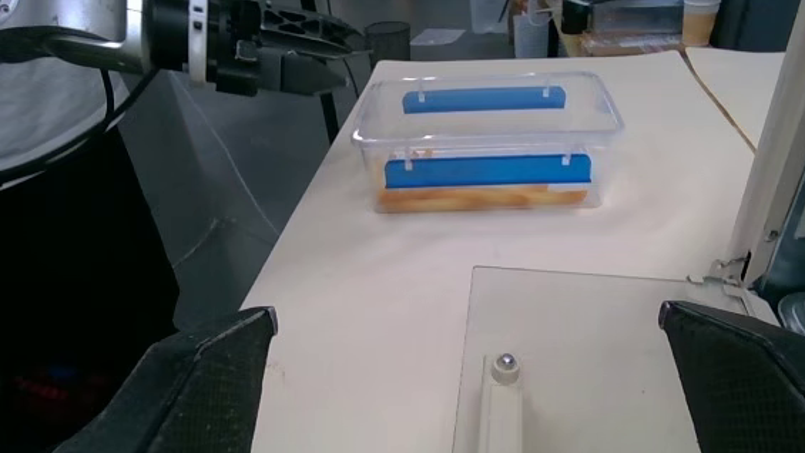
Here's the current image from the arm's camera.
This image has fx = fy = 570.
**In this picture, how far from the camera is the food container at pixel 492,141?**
Around 39.3 centimetres.

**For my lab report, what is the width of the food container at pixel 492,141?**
17.6 centimetres, roughly.

